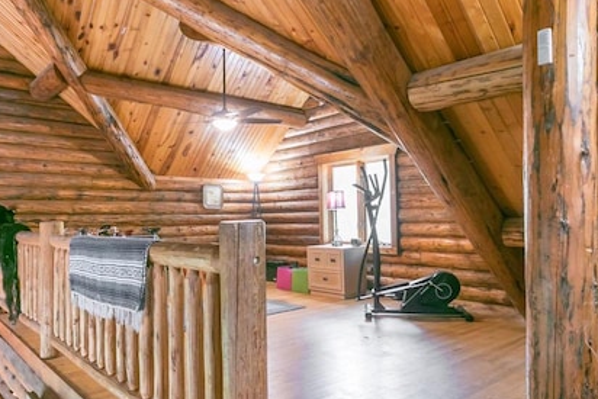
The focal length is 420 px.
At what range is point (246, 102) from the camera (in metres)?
6.13

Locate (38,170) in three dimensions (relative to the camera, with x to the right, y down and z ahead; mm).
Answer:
(-3608, -399, 5593)

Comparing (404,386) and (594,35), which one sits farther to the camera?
(404,386)

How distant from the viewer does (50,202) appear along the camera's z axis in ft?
18.6

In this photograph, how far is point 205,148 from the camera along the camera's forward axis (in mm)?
6843

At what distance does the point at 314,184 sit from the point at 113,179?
3.20 m

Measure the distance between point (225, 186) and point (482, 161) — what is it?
201 inches

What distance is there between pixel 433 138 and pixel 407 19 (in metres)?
0.92

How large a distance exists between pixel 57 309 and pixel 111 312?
1200 mm

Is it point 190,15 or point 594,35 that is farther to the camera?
point 190,15

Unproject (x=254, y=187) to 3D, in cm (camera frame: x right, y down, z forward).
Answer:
(-88, -22, 806)

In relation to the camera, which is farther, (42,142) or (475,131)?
(42,142)

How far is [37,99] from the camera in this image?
18.6 feet

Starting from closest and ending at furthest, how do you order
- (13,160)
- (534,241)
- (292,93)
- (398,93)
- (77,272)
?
(534,241) < (77,272) < (398,93) < (13,160) < (292,93)

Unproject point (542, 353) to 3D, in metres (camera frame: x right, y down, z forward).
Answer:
(0.96, 0.61, 1.71)

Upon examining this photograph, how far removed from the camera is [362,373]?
122 inches

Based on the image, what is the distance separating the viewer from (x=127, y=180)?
6466mm

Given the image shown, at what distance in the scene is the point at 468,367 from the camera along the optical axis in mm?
3214

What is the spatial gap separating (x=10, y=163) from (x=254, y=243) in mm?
5331

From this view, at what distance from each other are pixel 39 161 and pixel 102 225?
48.0 inches

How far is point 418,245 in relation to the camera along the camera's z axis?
18.4ft

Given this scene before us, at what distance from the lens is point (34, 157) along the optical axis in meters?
5.55

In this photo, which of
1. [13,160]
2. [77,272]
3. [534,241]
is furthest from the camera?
[13,160]
